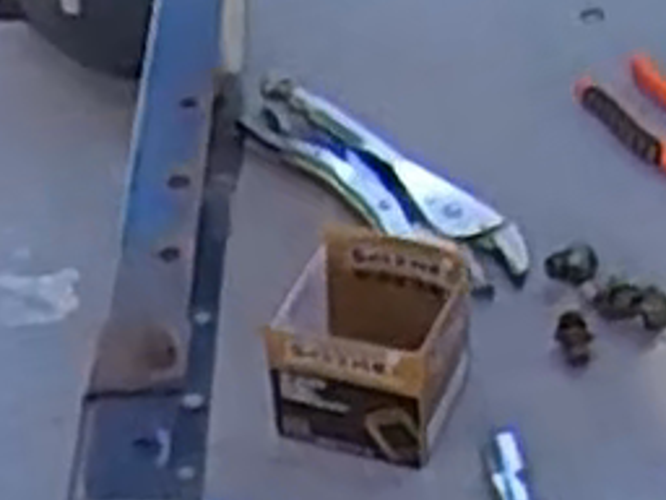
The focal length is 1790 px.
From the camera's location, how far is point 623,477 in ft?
2.92

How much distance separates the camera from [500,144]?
3.688 feet

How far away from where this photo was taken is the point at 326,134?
1.09 metres

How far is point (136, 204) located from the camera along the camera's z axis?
2.587ft

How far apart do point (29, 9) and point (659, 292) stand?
418 millimetres

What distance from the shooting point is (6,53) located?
3.818 feet

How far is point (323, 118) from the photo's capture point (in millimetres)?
1089

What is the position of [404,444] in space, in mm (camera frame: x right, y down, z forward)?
(36, 97, 893)

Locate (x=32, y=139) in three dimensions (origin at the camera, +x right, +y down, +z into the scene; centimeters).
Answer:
(-18.2, -6.7, 110.7)

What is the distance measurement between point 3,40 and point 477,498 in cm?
47.1

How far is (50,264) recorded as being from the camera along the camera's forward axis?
1.03m

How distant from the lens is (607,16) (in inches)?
47.34

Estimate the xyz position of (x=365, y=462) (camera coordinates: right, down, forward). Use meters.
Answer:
(0.017, 0.107, 0.906)

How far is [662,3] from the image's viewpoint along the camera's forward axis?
3.923 feet
